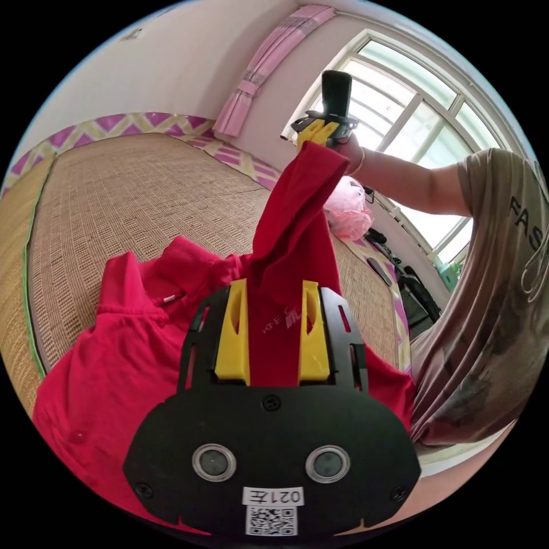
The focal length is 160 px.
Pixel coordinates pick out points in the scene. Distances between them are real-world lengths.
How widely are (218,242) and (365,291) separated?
0.567m

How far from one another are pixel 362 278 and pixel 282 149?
4.595ft

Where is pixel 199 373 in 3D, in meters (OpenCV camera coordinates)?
(-0.034, 0.042, 0.060)

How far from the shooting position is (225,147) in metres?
1.157

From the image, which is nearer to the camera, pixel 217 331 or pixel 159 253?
pixel 217 331

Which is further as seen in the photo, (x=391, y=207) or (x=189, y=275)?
(x=391, y=207)

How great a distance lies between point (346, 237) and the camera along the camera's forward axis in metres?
0.791

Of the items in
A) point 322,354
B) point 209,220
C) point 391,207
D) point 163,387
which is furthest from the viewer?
point 391,207

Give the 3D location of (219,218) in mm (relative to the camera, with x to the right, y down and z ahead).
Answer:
(-171, -182, 448)

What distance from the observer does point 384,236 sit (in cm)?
121.5

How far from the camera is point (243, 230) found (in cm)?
46.3

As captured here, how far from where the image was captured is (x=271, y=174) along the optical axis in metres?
1.087

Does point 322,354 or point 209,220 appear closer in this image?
point 322,354

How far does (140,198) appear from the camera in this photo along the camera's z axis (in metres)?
0.343

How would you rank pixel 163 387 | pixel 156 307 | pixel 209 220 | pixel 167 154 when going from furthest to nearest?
1. pixel 167 154
2. pixel 209 220
3. pixel 156 307
4. pixel 163 387

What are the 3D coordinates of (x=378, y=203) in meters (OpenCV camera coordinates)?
(0.916, -0.677, 1.171)

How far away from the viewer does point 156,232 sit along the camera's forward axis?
312 mm

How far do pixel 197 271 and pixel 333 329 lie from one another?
0.255m

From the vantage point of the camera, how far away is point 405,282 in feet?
3.685

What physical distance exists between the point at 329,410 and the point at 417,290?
1.667 m

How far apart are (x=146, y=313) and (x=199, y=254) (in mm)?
143

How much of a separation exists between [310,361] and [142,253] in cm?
36.2

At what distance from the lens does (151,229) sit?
309mm
